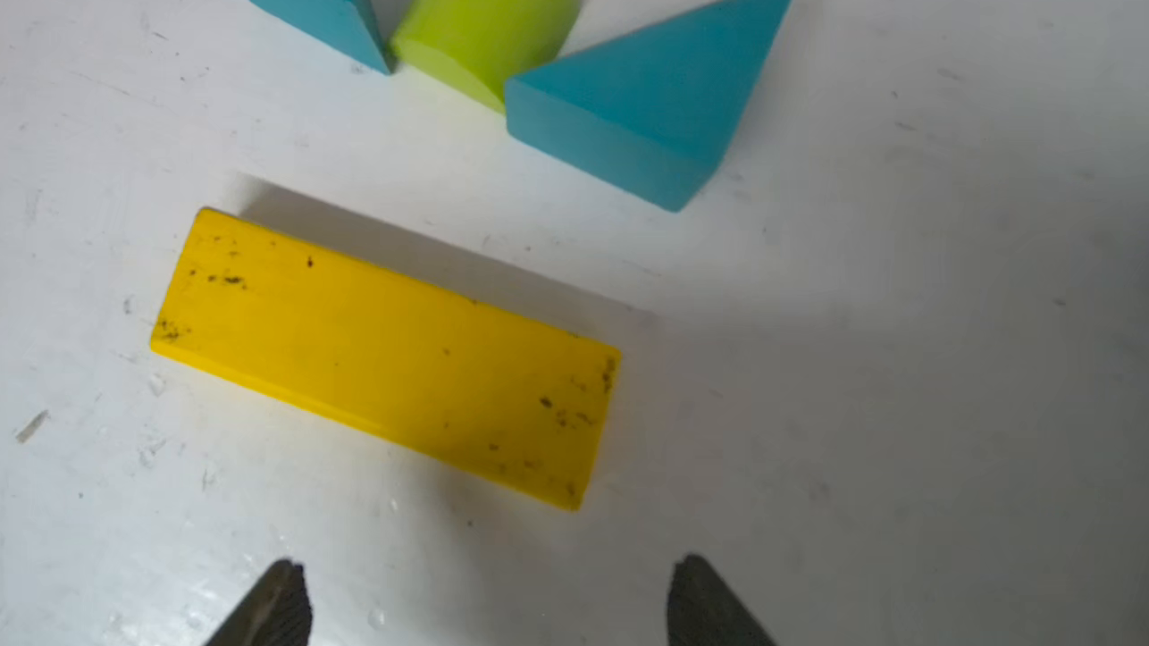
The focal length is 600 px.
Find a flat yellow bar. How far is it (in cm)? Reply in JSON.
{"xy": [389, 356], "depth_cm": 11.7}
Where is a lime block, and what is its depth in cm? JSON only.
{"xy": [485, 3], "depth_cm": 12.6}
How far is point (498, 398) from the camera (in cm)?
11.5
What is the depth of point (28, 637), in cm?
12.8
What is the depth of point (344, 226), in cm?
13.6
